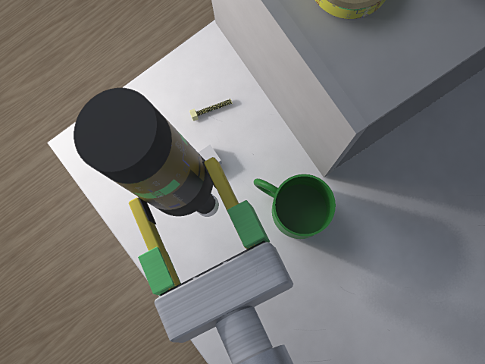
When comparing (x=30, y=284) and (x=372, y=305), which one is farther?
(x=30, y=284)

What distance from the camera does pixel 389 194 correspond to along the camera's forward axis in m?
0.976

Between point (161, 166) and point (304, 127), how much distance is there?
0.342 meters

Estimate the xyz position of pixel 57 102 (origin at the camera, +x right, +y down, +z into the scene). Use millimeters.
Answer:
(-494, -212, 1737)

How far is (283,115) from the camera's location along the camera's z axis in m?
0.975

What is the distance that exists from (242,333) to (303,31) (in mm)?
309

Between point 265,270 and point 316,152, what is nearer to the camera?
point 265,270

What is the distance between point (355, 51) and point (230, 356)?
12.97 inches

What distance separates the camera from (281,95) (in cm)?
89.0

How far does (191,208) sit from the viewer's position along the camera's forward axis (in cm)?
70.1

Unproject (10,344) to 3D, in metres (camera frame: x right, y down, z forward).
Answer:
(-0.594, 0.416, 1.660)

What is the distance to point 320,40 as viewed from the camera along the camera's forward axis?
0.666m

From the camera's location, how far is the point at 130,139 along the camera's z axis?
548 mm

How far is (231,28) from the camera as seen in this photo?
0.922 m

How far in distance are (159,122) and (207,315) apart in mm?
196

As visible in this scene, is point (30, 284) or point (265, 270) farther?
point (30, 284)

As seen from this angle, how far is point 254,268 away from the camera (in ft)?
2.058
